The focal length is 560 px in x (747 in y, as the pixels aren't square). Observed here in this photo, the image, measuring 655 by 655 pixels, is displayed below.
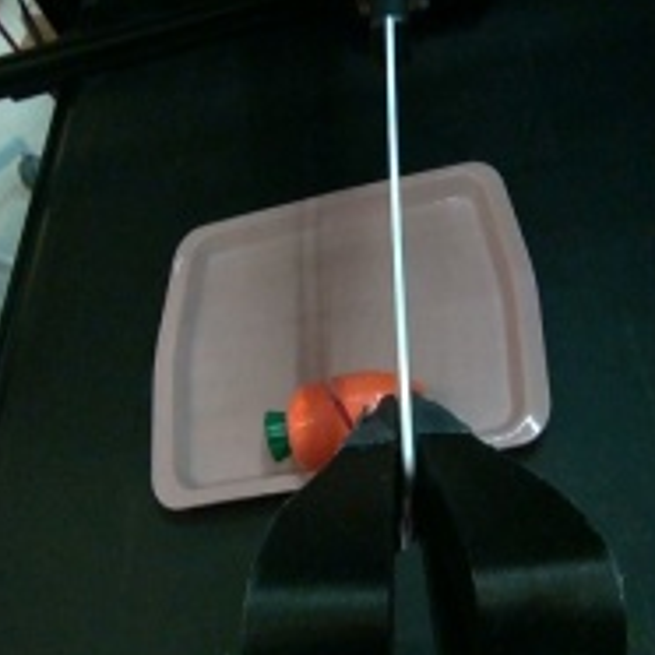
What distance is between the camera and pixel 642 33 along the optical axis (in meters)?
0.388

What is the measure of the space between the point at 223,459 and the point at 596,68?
1.066 feet

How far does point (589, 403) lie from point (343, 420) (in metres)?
0.131

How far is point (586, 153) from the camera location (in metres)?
0.354

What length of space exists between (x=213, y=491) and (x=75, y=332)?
0.528 feet

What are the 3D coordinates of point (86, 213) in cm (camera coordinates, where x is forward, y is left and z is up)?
(45.2, 18.8, 6.7)

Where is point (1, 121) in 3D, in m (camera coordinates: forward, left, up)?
(1.885, 1.044, 0.495)

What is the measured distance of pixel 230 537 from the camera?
302mm

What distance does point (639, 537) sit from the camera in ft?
0.811

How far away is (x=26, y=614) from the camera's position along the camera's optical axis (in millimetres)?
314

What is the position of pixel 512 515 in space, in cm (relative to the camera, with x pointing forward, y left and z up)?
(8.2, -2.8, -2.2)

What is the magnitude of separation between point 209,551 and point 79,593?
76 mm

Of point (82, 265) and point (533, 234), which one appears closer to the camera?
point (533, 234)

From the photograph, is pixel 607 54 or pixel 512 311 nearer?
pixel 512 311

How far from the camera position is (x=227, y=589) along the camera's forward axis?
0.950ft

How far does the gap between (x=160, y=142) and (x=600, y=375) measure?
0.361 meters

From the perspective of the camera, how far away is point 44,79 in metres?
0.539

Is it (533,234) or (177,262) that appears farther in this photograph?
(177,262)

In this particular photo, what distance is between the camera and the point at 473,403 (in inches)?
11.66

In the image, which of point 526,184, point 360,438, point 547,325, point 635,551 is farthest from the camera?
point 526,184

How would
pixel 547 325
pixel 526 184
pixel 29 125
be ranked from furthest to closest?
pixel 29 125, pixel 526 184, pixel 547 325

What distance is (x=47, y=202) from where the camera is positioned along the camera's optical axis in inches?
18.55

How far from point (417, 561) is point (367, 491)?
195 millimetres
